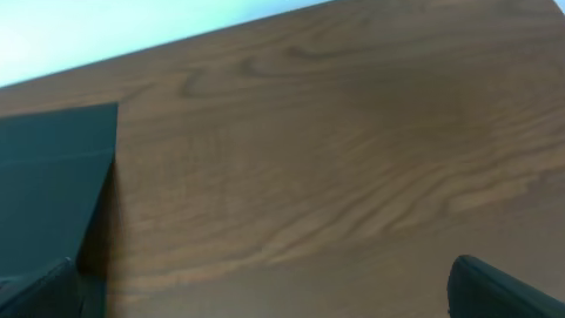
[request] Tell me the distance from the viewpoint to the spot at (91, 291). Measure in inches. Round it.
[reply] around 16in
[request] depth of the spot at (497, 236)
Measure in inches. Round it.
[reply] around 18in
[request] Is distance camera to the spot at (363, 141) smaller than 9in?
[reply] no
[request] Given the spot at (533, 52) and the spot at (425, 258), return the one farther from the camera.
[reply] the spot at (533, 52)
